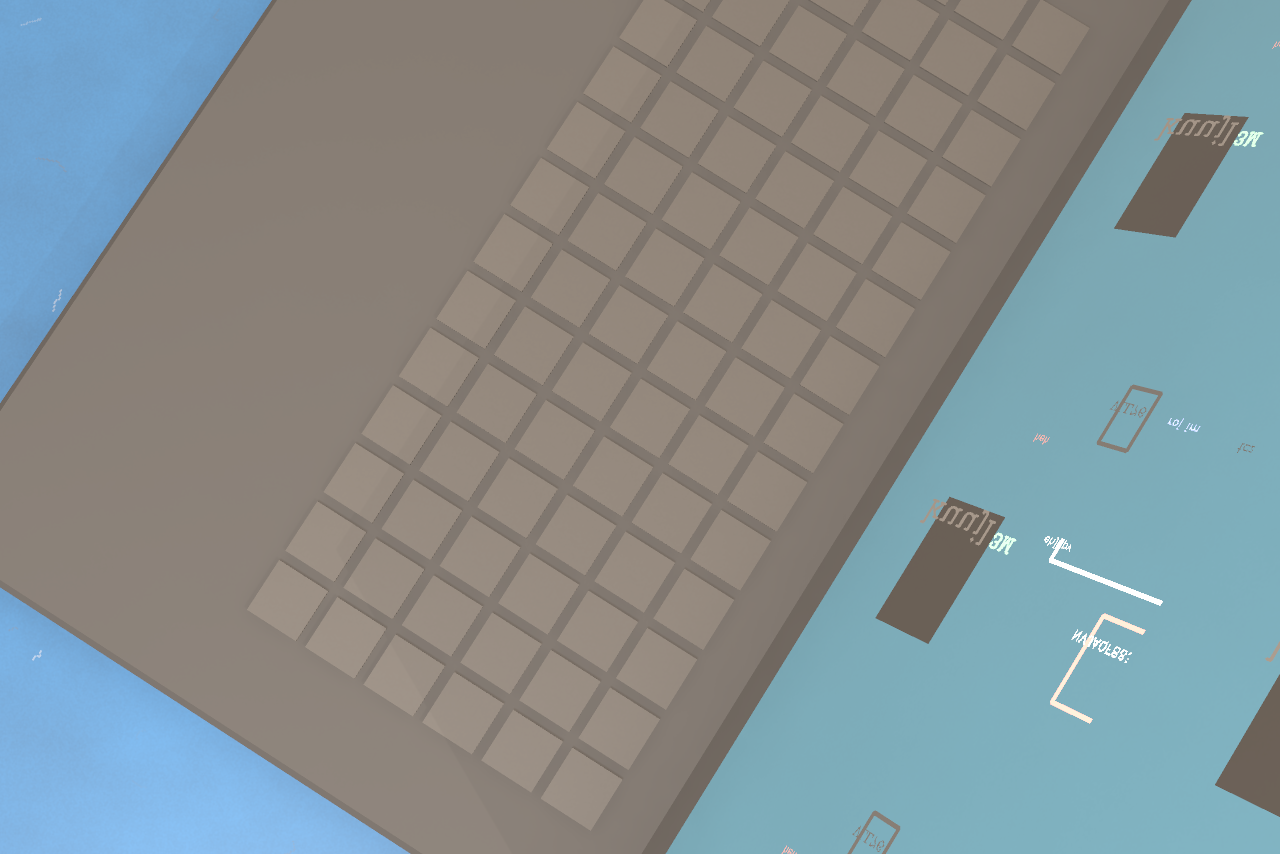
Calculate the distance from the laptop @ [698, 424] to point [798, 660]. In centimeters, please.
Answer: ~7.0 cm
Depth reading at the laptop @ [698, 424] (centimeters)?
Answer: ~51.7 cm
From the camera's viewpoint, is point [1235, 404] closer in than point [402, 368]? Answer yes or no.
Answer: yes
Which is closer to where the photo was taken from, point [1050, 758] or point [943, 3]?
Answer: point [1050, 758]
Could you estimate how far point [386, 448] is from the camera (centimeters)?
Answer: ~51.6 cm
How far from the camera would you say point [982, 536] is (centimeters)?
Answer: ~46.9 cm
